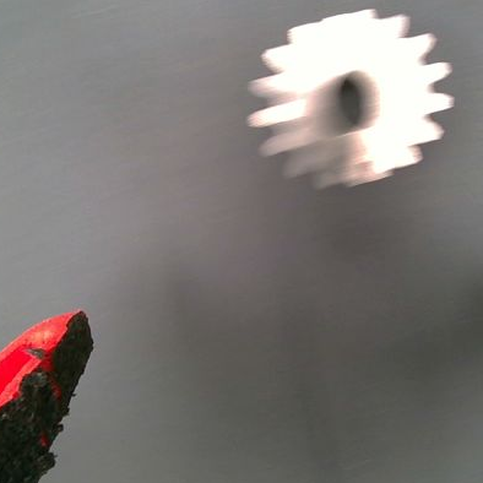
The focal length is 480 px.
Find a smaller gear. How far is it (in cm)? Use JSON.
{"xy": [327, 117], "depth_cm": 12.3}
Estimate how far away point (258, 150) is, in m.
0.15
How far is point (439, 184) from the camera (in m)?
0.15
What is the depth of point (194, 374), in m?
0.18
